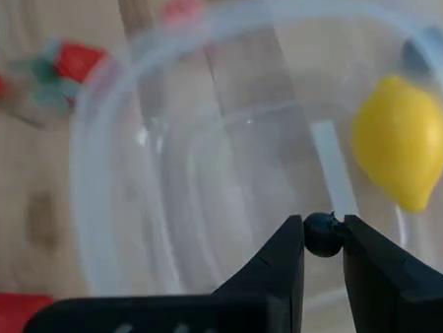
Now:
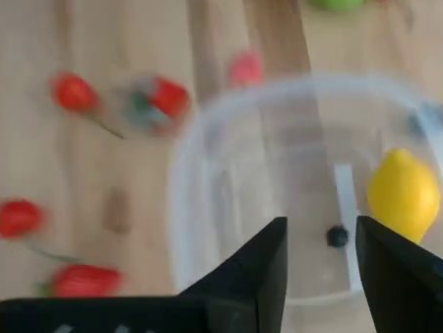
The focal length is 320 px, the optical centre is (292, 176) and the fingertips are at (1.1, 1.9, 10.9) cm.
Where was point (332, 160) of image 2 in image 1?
[307, 119]
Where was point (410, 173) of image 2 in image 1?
[407, 106]
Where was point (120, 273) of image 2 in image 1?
[50, 297]
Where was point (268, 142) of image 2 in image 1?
[223, 101]
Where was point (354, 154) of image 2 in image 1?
[336, 108]
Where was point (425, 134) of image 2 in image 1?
[428, 61]
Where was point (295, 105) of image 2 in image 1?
[251, 47]
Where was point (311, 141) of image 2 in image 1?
[279, 97]
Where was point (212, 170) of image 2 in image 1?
[155, 148]
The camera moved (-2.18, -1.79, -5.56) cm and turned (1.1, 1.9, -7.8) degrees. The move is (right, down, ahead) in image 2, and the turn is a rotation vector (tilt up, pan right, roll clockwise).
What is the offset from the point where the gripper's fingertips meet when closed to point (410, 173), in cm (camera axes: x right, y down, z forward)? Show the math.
In image 1: (407, 106)
Lens distortion: small
Corrected for the turn = (407, 106) rotated by (-1.1, -1.9, 7.8) degrees = (403, 128)
Shift in y = 128 − 173 = -45 px
Pixels from centre = 128 − 176 = -48 px
Depth = (focal length × move down − pixels from centre × move ahead) / shift = (320 × (-1.79) − (-48) × (-5.56)) / (-45) = (-572.8 − 266.88) / (-45) = -839.68 / (-45) = 18.7 cm
Right of the camera = (x − centre x) × depth / focal length = (410 − 292) × 18.7 / 320 = 6.9 cm
Down from the camera = (y − centre y) × depth / focal length = (173 − 176) × 18.7 / 320 = -0.2 cm
From the fingertips = (right, down, depth) − fingertips = (6.9, -0.2, 18.7) − (1.1, 1.9, 10.9) = (5.8, -2.1, 7.8) cm
If I closed now, would that point be between the fingertips? no
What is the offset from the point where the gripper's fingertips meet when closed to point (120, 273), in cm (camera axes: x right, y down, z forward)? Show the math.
In image 1: (50, 297)
Lens distortion: small
Corrected for the turn = (50, 297) rotated by (-1.1, -1.9, 7.8) degrees = (16, 271)
Shift in x = 16 − 120 = -104 px
Pixels from centre = 16 − 292 = -276 px
Depth = (focal length × move right − pixels from centre × move ahead) / shift = (320 × (-2.18) − (-276) × (-5.56)) / (-104) = (-697.6 − 1534.56) / (-104) = -2232.16 / (-104) = 21.5 cm
Right of the camera ≈ -11.8 cm
Down from the camera ≈ 6.6 cm
From the fingertips = (right, down, depth) − fingertips = (-11.8, 6.6, 21.5) − (1.1, 1.9, 10.9) = (-12.9, 4.7, 10.6) cm
If I closed now, would that point be between the fingertips? no
